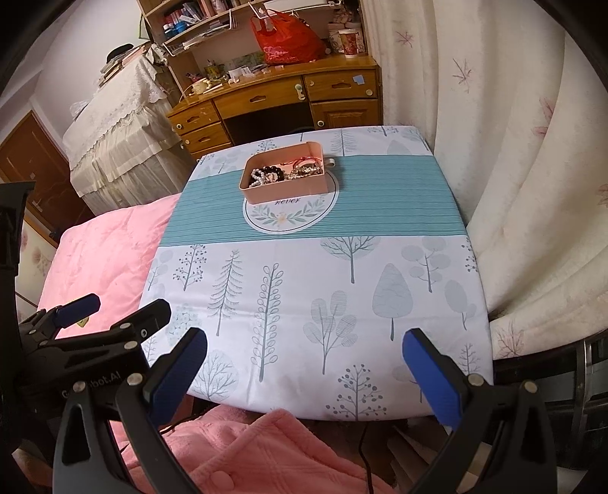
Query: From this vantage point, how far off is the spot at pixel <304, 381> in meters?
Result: Looks like 0.289 metres.
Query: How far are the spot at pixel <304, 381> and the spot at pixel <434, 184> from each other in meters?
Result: About 0.433 metres apart.
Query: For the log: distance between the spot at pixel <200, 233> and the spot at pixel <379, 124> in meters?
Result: roughly 1.025 metres
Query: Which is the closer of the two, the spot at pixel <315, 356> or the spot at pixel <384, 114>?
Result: The spot at pixel <315, 356> is in front.
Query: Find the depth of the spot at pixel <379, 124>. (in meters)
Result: The camera is 0.996 metres from the spot at pixel <379, 124>.
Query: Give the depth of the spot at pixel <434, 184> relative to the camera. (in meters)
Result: Maybe 0.403 metres.
